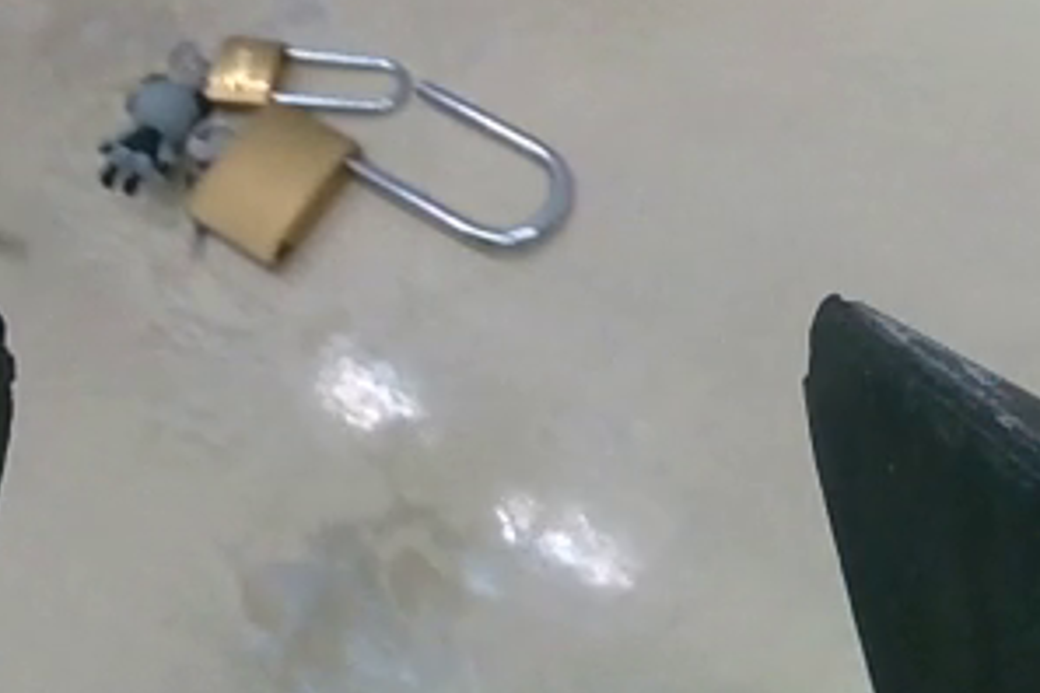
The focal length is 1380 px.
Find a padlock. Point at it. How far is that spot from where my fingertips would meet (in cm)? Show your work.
Where the fingertips would meet: pixel (403, 334), depth ≈ 14.9 cm
Padlock: pixel (253, 61), depth ≈ 54.6 cm
Forward = object depth - fingertip depth = 54.6 - 14.9 = 39.7 cm
Right of the fingertips ≈ -6.3 cm
Down from the fingertips ≈ -6.0 cm
Straight-line distance = √(forward² + right² + down²) = √(39.7² + (-6.3)² + (-6.0)²) = 40.6 cm
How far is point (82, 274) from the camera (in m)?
0.540
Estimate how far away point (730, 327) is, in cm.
44.8
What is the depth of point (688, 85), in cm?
49.4
